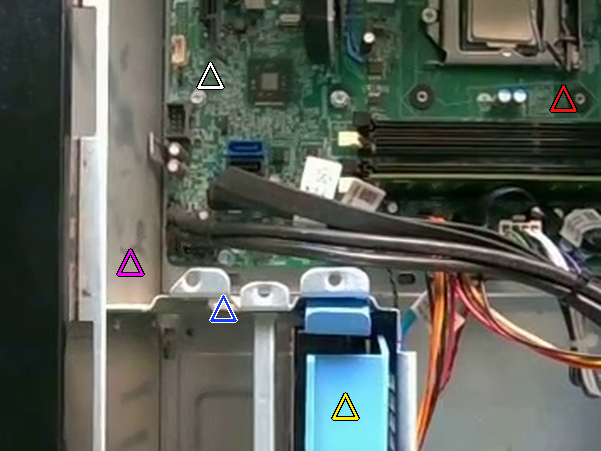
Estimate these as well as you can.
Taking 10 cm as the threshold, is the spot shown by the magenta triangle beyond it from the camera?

Yes.

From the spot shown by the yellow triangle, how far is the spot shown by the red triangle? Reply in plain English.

The segment joining the spot shown by the yellow triangle and the spot shown by the red triangle has a length of 21.7 cm.

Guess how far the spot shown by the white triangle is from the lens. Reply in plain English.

Looking through the camera, the spot shown by the white triangle is about 32.4 cm away.

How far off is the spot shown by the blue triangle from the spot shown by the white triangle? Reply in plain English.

The direct distance between the spot shown by the white triangle and the spot shown by the blue triangle works out to 17.3 cm.

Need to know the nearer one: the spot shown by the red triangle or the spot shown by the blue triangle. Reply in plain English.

When the spot shown by the red triangle and the spot shown by the blue triangle are compared by distance to the camera, the closer is the spot shown by the blue triangle.

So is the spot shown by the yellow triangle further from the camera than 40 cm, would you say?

No.

